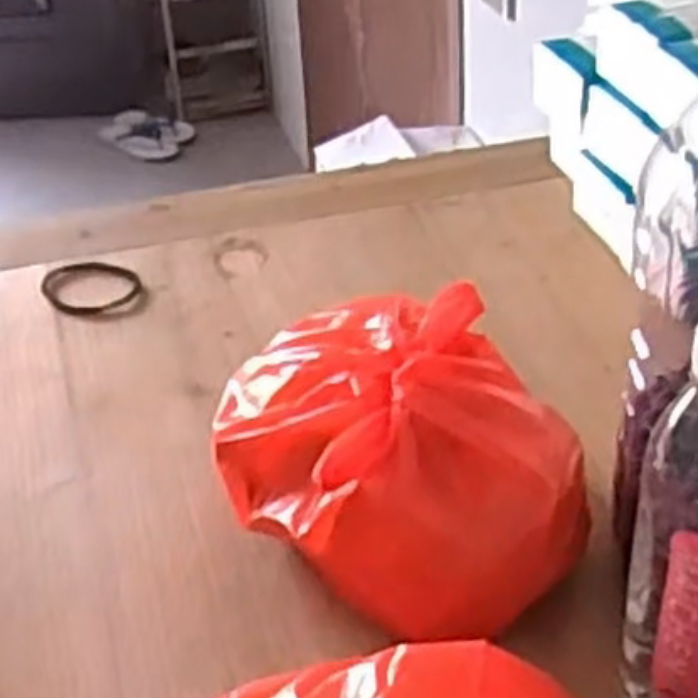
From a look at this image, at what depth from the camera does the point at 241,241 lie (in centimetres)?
95.7

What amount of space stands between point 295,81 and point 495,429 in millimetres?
2215

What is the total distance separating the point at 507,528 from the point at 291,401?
143 millimetres

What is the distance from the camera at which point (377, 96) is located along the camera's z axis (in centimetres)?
204.2

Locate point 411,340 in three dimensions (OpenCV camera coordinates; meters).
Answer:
(0.034, -0.005, 0.653)

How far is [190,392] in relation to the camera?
2.664 feet

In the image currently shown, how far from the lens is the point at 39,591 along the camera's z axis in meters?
0.682

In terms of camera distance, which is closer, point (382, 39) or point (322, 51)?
point (382, 39)

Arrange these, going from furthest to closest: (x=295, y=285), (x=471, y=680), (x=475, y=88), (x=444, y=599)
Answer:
(x=475, y=88) → (x=295, y=285) → (x=444, y=599) → (x=471, y=680)

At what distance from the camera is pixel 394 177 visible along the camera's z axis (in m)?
1.039

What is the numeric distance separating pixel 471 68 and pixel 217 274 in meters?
0.852

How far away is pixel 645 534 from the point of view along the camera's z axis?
53.7 cm

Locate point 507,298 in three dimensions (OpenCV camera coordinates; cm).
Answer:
(11.7, -3.8, 89.0)

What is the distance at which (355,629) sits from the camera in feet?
2.100

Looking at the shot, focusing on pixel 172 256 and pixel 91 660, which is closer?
pixel 91 660

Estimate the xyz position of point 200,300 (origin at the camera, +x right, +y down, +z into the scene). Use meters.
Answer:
(-0.108, -0.036, 0.897)

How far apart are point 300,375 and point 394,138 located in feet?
3.224

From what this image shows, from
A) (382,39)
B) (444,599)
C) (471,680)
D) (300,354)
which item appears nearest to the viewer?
(471,680)

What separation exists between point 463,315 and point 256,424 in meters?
0.129

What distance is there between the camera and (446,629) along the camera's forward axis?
60.6cm

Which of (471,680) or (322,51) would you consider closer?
(471,680)

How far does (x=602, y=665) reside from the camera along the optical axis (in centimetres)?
61.7

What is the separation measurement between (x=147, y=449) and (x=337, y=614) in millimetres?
186
